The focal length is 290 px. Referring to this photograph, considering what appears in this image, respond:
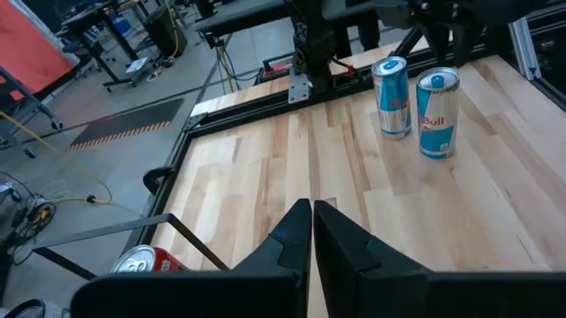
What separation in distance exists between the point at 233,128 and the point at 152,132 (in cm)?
233.5

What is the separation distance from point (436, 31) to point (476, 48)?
31.5cm

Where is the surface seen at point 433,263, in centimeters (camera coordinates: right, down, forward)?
(18.2, 12.5, 35.0)

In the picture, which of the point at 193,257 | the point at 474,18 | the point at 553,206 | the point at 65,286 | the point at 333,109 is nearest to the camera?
the point at 474,18

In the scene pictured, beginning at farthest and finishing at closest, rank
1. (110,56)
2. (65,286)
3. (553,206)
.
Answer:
(110,56) → (65,286) → (553,206)

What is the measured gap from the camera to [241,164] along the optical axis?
615mm

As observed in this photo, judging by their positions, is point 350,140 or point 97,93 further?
point 97,93

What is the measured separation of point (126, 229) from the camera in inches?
12.20

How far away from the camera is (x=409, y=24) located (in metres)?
0.297

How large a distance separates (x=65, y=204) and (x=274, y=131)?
254.5 centimetres

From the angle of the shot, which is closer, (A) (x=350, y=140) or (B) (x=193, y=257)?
(B) (x=193, y=257)

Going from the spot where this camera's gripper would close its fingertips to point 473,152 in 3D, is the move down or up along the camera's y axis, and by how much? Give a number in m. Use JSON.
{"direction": "up", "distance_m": 0.034}

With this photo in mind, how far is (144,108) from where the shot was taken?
10.605 feet

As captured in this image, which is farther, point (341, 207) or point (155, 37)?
point (155, 37)

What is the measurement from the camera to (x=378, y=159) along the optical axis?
49.6 centimetres

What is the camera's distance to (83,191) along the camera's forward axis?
8.024 feet

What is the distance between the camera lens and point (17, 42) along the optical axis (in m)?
3.910

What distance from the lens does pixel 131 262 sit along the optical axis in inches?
11.41

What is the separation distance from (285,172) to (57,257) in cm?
36.3

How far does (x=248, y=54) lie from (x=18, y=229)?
104.66 inches

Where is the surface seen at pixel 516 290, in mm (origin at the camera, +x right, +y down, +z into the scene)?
(28, 16, 35)

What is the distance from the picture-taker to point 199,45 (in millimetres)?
4171

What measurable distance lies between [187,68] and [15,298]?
283.2cm

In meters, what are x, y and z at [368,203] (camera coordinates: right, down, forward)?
(0.127, 0.065, 0.441)

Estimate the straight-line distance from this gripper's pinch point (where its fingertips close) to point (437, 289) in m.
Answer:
0.075

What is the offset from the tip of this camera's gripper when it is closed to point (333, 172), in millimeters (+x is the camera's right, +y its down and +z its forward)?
(76, 0, 400)

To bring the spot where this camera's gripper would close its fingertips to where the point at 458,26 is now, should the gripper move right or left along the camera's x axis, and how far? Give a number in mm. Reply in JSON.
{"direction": "right", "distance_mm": 180}
